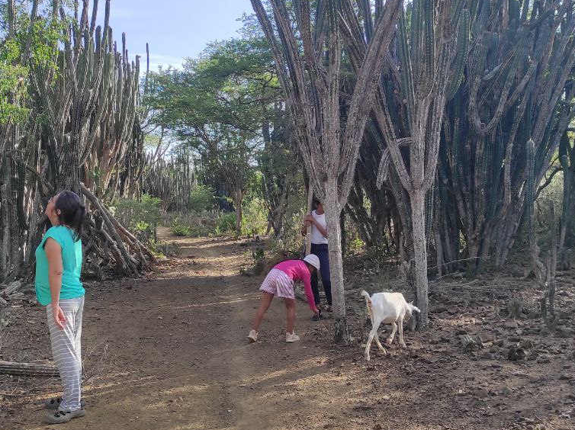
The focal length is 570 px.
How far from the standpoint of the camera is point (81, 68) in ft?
31.8

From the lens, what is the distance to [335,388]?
4.27 m

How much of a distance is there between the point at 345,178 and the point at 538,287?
2700 millimetres

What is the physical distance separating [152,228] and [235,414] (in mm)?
9215

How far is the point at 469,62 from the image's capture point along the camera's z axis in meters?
7.28

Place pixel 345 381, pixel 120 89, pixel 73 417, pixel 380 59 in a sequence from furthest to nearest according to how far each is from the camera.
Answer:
pixel 120 89 > pixel 380 59 > pixel 345 381 > pixel 73 417

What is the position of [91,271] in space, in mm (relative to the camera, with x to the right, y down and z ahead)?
(-3193, 924, 9181)

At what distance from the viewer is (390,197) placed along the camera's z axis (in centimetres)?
890

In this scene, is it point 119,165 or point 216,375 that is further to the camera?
point 119,165

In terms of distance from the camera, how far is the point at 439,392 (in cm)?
405

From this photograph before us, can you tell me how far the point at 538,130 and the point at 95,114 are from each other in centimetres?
712

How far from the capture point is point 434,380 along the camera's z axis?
4287 mm

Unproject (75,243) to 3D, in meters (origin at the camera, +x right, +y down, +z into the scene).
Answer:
(-1.42, 0.19, 3.77)

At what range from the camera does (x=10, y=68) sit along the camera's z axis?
7.31 m

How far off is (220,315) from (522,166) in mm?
4382

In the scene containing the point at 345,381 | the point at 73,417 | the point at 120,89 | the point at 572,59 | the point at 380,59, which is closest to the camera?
the point at 73,417

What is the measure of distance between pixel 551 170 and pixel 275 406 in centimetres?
776

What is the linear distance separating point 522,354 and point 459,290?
2562 mm

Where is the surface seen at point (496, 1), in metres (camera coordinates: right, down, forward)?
(2.69, -2.74, 7.54)

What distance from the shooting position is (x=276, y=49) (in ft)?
18.8

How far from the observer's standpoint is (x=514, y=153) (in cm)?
764

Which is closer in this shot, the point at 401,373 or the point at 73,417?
the point at 73,417

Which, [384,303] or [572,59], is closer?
[384,303]
